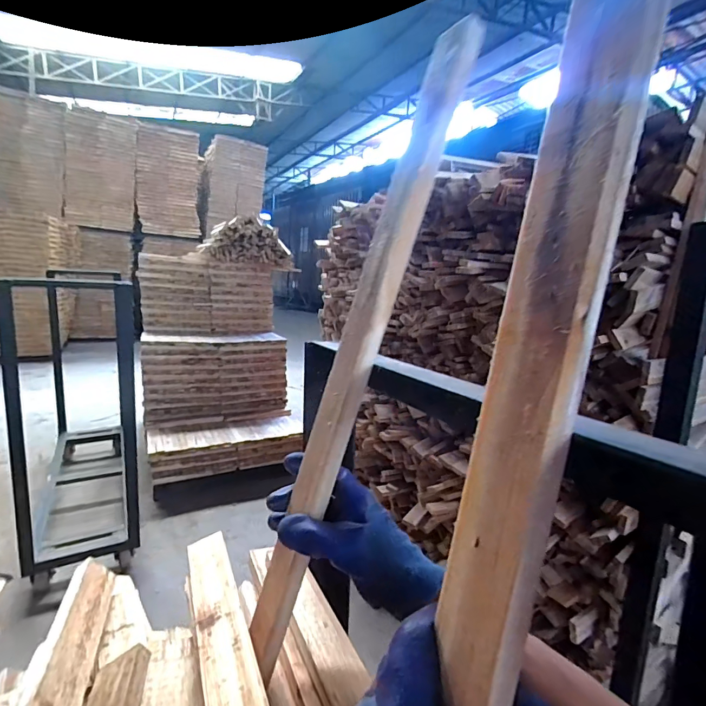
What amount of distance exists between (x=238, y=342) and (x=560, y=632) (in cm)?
231.7

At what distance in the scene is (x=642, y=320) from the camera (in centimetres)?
87.4

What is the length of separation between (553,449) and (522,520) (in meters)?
0.034

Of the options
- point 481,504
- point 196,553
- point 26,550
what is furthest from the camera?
point 26,550

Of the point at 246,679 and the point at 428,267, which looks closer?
the point at 246,679

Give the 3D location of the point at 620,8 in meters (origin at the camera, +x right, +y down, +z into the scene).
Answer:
(0.120, -0.154, 0.178)

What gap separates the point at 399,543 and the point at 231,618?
0.175 meters

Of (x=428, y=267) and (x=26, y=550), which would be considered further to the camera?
(x=26, y=550)

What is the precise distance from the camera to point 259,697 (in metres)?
0.296

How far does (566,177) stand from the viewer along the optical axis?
189 mm

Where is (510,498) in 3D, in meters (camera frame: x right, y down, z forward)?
(0.072, 0.067, 0.185)

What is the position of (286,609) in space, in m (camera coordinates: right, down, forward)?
(-0.060, 0.229, 0.365)

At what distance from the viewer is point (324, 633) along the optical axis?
1.305 ft

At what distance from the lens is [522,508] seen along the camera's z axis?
0.179 metres

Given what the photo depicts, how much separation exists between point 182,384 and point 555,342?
2.797 m

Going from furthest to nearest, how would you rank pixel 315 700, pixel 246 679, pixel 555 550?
pixel 555 550
pixel 315 700
pixel 246 679

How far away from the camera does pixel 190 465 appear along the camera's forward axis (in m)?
2.424

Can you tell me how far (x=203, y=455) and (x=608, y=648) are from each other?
208.1cm

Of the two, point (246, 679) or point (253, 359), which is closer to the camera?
point (246, 679)

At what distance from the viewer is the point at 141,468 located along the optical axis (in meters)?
2.336

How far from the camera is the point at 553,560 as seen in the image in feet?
3.693

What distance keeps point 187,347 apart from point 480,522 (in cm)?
269.0

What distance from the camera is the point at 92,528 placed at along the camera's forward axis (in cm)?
187.9
